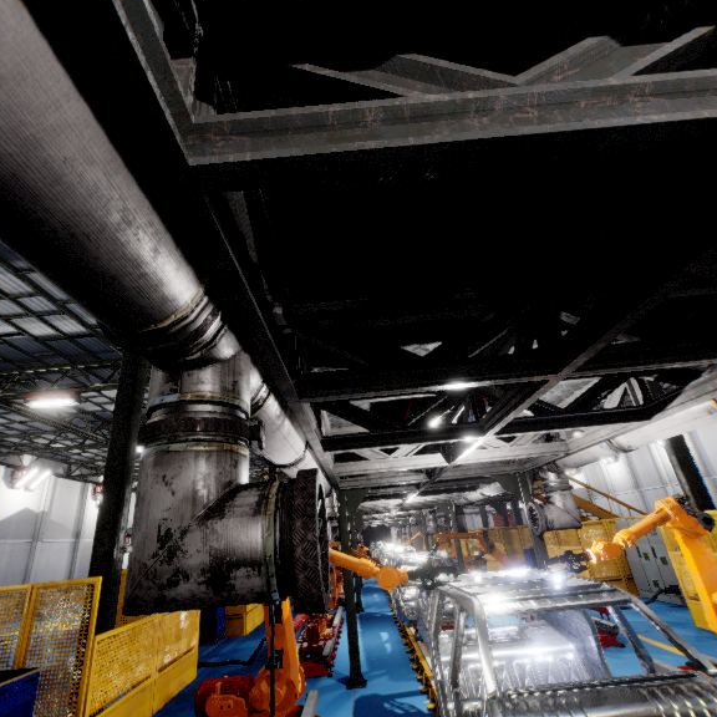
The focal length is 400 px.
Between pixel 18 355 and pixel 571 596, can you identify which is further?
pixel 18 355

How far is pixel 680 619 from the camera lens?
9605 millimetres

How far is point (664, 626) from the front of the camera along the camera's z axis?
3194 mm

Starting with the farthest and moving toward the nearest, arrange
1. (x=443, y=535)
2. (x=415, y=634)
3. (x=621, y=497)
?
(x=621, y=497)
(x=443, y=535)
(x=415, y=634)

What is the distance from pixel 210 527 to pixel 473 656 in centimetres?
478

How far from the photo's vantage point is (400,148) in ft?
3.59

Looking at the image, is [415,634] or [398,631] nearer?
[415,634]

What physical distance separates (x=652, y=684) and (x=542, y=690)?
2.52 feet

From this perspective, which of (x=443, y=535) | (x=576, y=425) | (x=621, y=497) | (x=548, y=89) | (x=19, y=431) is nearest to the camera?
(x=548, y=89)

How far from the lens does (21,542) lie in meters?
23.1

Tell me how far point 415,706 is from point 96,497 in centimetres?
3214

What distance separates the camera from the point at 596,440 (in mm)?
5907

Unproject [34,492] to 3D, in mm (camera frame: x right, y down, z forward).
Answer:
(-20364, 8408, 24398)

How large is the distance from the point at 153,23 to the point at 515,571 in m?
6.43

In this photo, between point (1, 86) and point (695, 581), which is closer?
point (1, 86)

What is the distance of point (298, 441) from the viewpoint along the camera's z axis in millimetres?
3937

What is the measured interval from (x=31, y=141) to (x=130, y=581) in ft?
5.06

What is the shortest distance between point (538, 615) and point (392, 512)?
45.3 ft

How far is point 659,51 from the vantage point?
1238mm

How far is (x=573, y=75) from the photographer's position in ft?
4.14

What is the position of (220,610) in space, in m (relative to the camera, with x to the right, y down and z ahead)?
(-4.23, 7.73, 12.06)

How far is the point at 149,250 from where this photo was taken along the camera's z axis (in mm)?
1237

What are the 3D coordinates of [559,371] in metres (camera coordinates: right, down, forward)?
(1.45, 0.10, 2.92)
